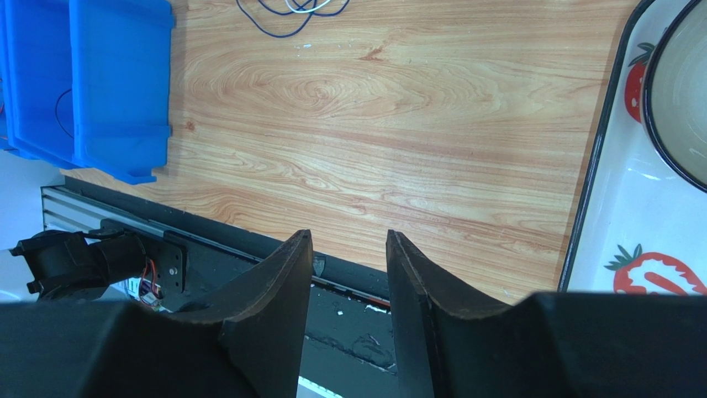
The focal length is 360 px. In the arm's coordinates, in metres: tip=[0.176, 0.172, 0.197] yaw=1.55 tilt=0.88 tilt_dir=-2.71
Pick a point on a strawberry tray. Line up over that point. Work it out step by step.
Strawberry tray: at (637, 250)
Going straight down, the gripper lands at: (448, 194)
Gap right in the picture ≈ 0.135 m
Gap up in the picture ≈ -0.033 m
Picture right, in the arm's axes = (cos(yaw), sin(yaw)) = (cos(1.55), sin(1.55)) = (0.021, 1.000)
Picture up, in the arm's axes = (-sin(yaw), cos(yaw)) = (-1.000, 0.021)
Move = gap right × picture right + gap up × picture up = 0.135 × (0.021, 1.000) + (-0.033) × (-1.000, 0.021) = (0.036, 0.134) m
Target = tip + move = (0.176, 0.172) + (0.036, 0.134) = (0.212, 0.306) m
Distance to move = √(0.036² + 0.134²) = 0.139 m
Lined up before the move (within 0.02 m)? 0.139 ≥ 0.02, so no
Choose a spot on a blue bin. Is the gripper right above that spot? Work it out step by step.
Blue bin: at (84, 65)
Going straight down, the gripper lands at: (448, 194)
Gap right in the picture ≈ -0.349 m
Gap up in the picture ≈ 0.131 m
Picture right, in the arm's axes = (cos(yaw), sin(yaw)) = (cos(1.55), sin(1.55)) = (0.021, 1.000)
Picture up, in the arm's axes = (-sin(yaw), cos(yaw)) = (-1.000, 0.021)
Move = gap right × picture right + gap up × picture up = -0.349 × (0.021, 1.000) + 0.131 × (-1.000, 0.021) = (-0.138, -0.346) m
Target = tip + move = (0.176, 0.172) + (-0.138, -0.346) = (0.038, -0.174) m
Distance to move = √((-0.138)² + (-0.346)²) = 0.373 m
Lined up (within 0.02 m)? 0.373 ≥ 0.02, so no
